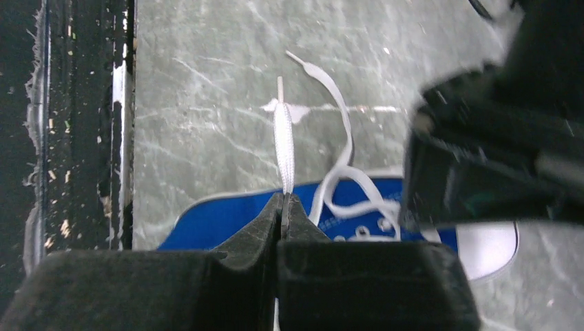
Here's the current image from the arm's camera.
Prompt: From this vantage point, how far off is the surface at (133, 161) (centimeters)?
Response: That's 23.9 cm.

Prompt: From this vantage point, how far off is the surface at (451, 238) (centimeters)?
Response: That's 20.4 cm.

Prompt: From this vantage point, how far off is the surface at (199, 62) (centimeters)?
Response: That's 24.3 cm.

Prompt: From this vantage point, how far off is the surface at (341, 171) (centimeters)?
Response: That's 23.2 cm.

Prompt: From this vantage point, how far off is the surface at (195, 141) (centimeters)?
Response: That's 24.1 cm.

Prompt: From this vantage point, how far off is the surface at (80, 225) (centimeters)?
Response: That's 23.6 cm.

